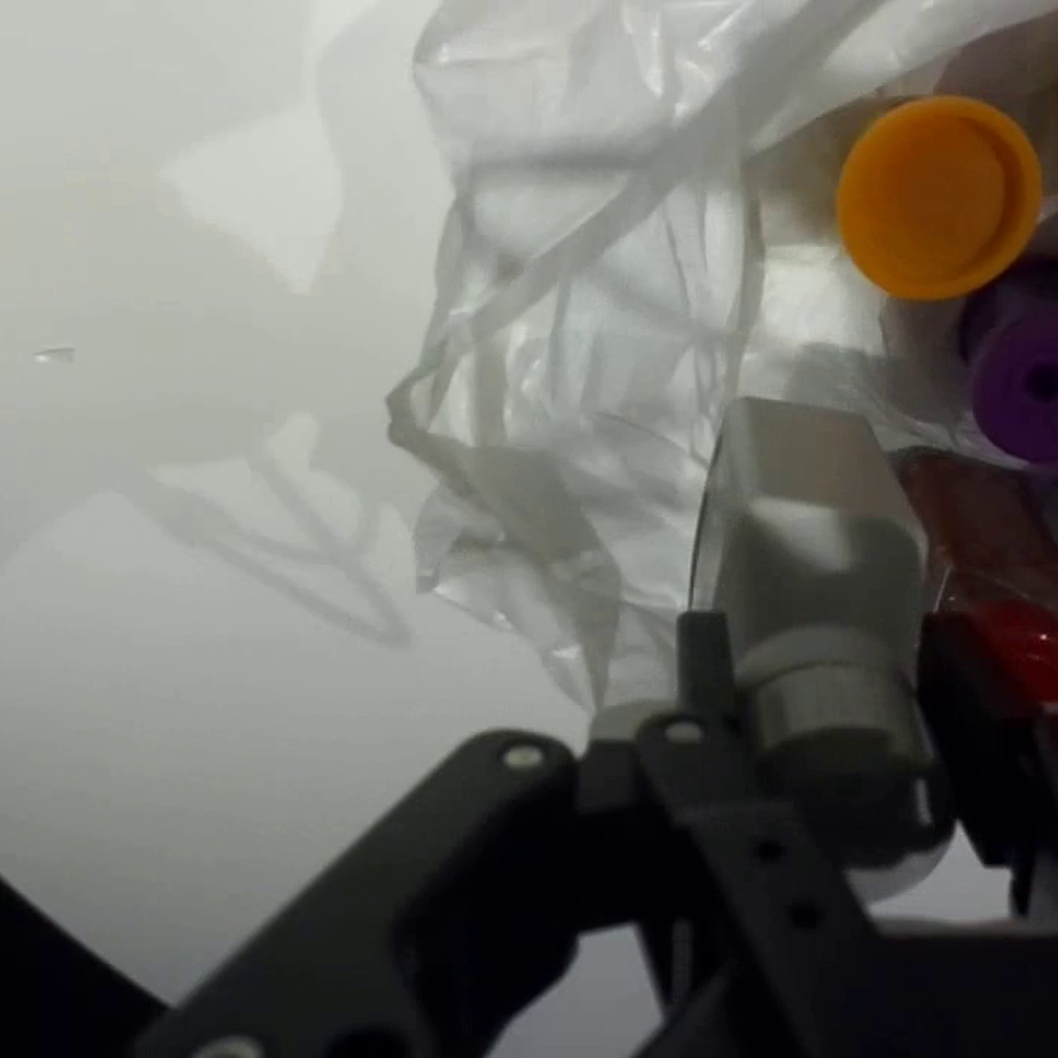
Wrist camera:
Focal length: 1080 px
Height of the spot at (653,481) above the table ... 5.5 centimeters.
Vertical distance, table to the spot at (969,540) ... 6.2 centimeters.
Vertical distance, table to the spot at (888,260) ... 5.4 centimeters.
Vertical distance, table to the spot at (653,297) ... 4.6 centimeters.
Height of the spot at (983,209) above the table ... 5.2 centimeters.
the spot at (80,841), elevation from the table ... 0.0 centimeters.
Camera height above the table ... 34.0 centimeters.
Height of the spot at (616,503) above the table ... 6.1 centimeters.
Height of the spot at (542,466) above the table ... 6.2 centimeters.
